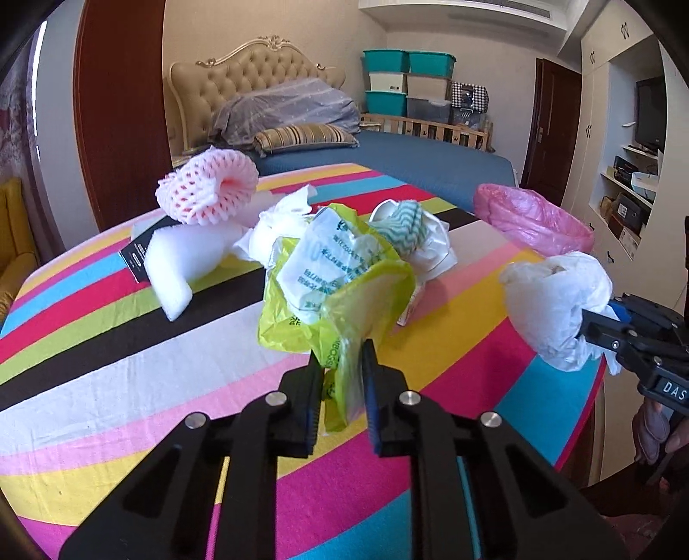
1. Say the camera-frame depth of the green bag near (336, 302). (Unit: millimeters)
around 106 mm
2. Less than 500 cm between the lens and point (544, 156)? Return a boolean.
true
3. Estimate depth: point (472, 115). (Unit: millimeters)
around 2395 mm
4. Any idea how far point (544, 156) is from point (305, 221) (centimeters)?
around 390.6 cm
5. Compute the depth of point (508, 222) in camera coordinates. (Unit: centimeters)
around 31.9 cm
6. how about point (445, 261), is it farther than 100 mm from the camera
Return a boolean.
true
